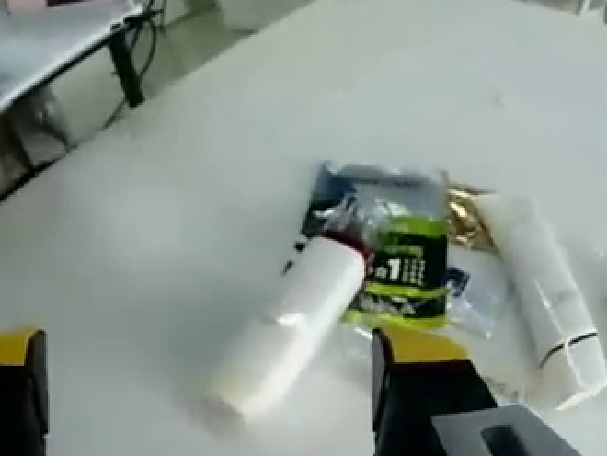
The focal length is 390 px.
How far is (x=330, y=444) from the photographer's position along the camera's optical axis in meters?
0.197

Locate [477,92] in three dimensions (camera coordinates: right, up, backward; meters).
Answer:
(0.230, 0.157, -0.442)

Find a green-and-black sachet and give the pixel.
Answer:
(407, 262)

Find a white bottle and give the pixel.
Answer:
(287, 326)

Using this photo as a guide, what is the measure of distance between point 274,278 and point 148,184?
0.176 m

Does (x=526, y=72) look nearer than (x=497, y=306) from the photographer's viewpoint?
No

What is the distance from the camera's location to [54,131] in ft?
5.203

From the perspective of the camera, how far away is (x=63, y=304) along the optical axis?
0.263m

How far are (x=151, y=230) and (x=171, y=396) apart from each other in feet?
0.509

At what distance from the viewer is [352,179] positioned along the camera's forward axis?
346 mm

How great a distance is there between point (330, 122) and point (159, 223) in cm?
21.4

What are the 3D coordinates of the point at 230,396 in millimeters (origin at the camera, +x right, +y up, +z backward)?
(-33, -89, -188)

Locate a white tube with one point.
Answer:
(545, 298)

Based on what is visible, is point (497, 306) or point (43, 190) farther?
point (43, 190)

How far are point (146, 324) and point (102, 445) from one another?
0.311ft

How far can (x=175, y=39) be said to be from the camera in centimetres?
283.5

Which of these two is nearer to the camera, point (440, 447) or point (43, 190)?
point (440, 447)

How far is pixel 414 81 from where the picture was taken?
473 mm

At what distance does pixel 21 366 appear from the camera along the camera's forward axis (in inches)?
2.84

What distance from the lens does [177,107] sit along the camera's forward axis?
47.4 centimetres
